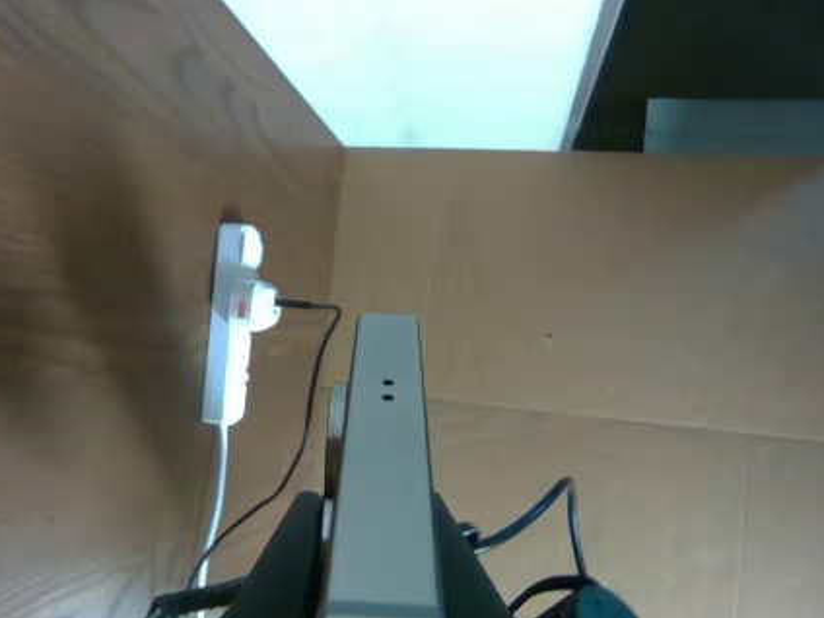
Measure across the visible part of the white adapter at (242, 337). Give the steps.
Actual span ≈ 20.3 cm
Endpoints: (235, 422), (252, 228)
Span in pixels = √((252 - 235)² + (422 - 228)²) = 195 px
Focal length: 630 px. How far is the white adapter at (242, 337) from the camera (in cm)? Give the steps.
Depth = focal length × actual span / span in pixels = 630 × 20.3 / 195 = 65.6 cm
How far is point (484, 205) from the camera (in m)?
1.015
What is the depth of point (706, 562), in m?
0.892
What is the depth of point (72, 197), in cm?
42.3
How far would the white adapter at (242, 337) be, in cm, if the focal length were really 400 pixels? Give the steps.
Depth = focal length × actual span / span in pixels = 400 × 20.3 / 195 = 41.6 cm
